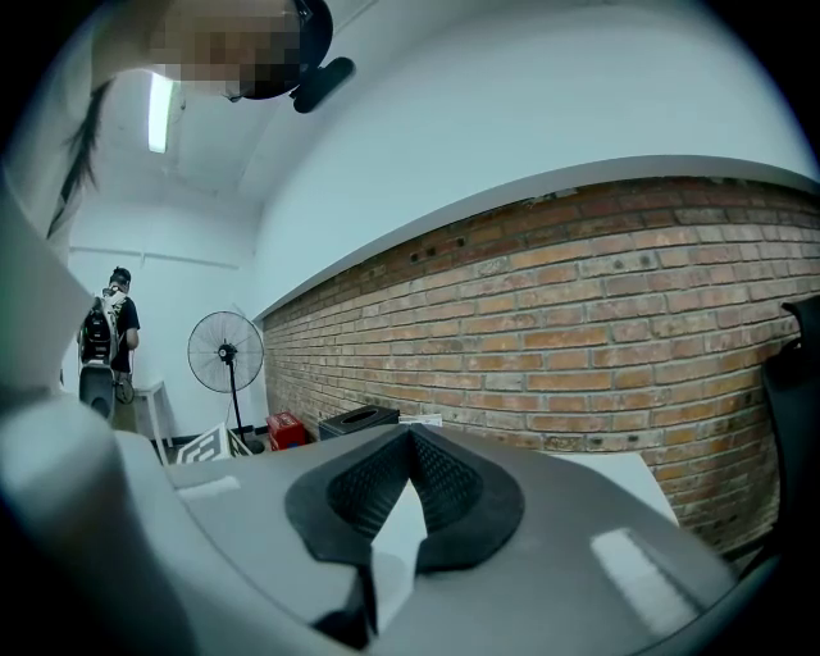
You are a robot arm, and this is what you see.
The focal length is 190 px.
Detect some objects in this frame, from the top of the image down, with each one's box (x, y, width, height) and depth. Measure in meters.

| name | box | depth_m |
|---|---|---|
| black box | [319, 406, 81, 35] | 0.536 |
| red box | [266, 413, 40, 38] | 1.125 |

